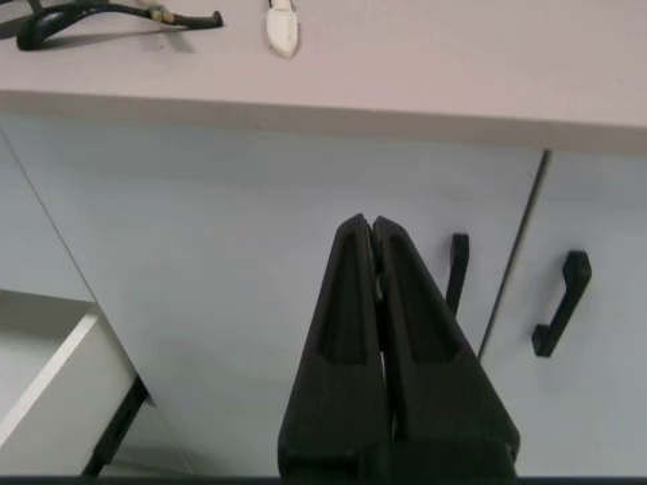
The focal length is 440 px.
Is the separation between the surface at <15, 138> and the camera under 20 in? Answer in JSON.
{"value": true}
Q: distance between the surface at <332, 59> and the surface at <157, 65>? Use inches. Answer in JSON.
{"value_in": 4.6}
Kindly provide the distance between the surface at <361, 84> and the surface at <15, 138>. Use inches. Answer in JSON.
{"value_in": 9.3}
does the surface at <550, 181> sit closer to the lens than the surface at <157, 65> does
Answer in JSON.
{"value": true}
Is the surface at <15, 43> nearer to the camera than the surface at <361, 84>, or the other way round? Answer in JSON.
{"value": "surface at <361, 84>"}
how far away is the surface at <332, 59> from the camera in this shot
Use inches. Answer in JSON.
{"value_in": 11.7}
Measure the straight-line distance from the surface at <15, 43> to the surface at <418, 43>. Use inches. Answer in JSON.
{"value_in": 12.3}
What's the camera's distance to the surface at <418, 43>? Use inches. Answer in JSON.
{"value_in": 12.5}
